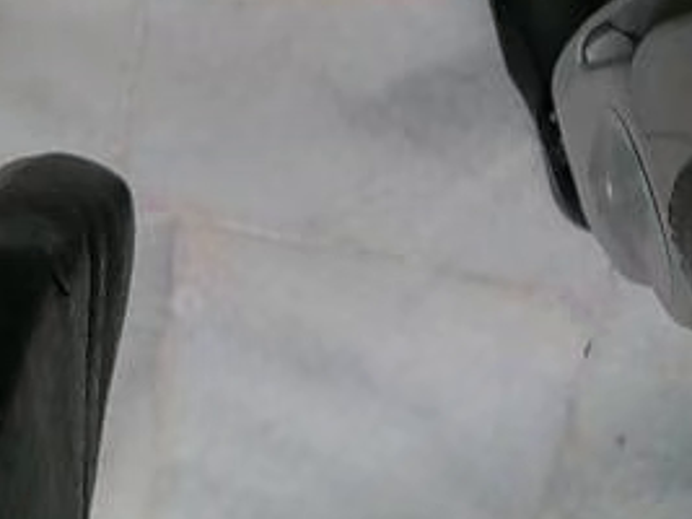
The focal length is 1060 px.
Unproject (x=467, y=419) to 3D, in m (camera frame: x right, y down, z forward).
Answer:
(0.081, 0.104, 0.712)

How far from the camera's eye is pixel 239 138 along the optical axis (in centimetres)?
66.4

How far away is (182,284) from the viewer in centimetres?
70.4

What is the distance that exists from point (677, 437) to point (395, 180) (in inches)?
9.70

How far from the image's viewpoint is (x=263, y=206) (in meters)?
0.678

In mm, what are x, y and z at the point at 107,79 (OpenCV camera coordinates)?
(-151, -114, 661)

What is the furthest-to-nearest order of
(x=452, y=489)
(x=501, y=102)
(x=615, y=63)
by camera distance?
(x=452, y=489) → (x=501, y=102) → (x=615, y=63)

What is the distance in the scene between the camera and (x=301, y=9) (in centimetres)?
63.0

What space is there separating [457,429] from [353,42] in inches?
10.42

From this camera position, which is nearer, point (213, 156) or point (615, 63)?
point (615, 63)

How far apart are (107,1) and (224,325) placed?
0.225 metres

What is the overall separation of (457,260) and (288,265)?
0.109 metres

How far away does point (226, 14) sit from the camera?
0.636 m

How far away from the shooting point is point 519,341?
0.688 meters

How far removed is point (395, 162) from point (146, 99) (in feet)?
0.533

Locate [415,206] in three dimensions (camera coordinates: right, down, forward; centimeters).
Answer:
(4.5, -3.3, 66.5)

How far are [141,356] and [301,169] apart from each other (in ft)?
0.575

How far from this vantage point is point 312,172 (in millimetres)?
666

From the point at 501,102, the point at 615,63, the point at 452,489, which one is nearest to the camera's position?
the point at 615,63

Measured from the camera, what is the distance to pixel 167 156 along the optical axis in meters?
0.674

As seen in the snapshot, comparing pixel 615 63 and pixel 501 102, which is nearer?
pixel 615 63

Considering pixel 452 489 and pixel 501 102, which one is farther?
pixel 452 489

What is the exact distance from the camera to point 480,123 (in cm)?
64.2
